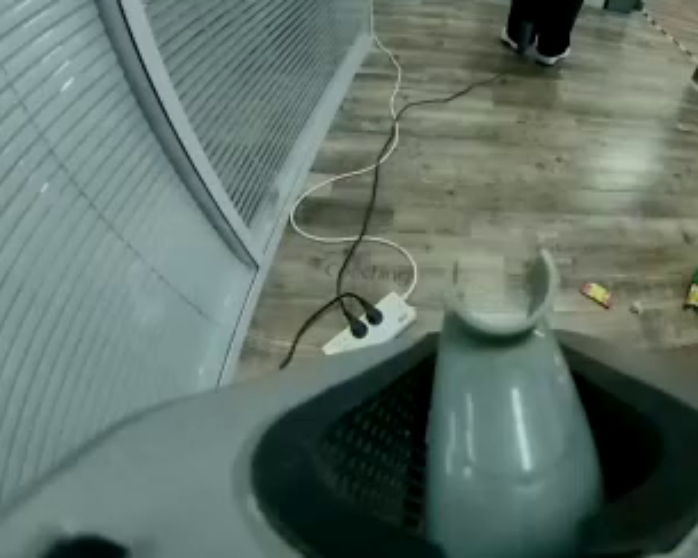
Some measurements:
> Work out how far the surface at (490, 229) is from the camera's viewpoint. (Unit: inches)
35.9 in
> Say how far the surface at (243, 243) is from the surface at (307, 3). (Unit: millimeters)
762 mm
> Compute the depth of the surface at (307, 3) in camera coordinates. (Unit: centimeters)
89.6 cm
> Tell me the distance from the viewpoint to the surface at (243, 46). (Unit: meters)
0.709 m
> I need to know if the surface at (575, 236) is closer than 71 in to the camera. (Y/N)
Y
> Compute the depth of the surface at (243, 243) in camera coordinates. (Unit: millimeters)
851 mm
